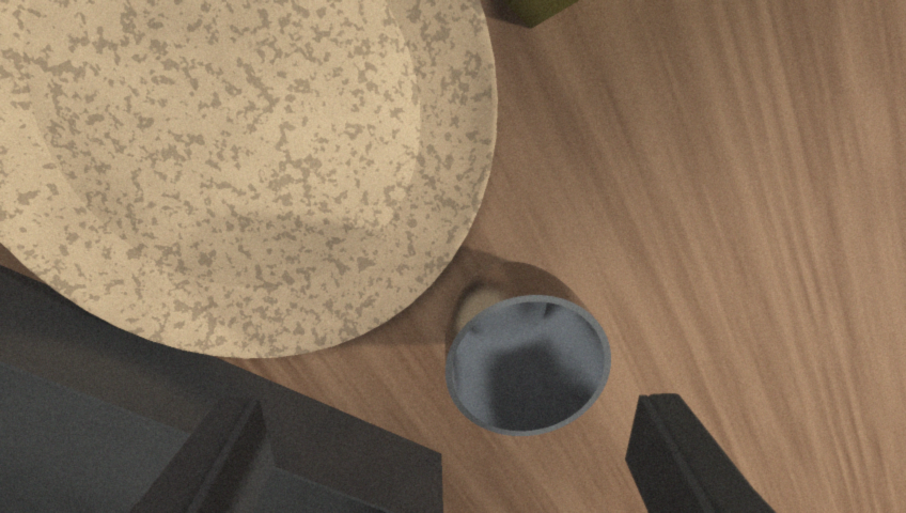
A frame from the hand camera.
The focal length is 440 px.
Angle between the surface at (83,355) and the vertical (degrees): 0 deg
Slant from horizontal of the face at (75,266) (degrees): 24 deg
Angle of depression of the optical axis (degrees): 69 deg
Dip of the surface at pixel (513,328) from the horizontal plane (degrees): 0 deg
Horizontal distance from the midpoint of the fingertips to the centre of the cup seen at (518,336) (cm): 3.8 cm
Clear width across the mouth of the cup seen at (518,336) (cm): 5.5 cm
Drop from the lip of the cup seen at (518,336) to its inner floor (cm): 5.1 cm
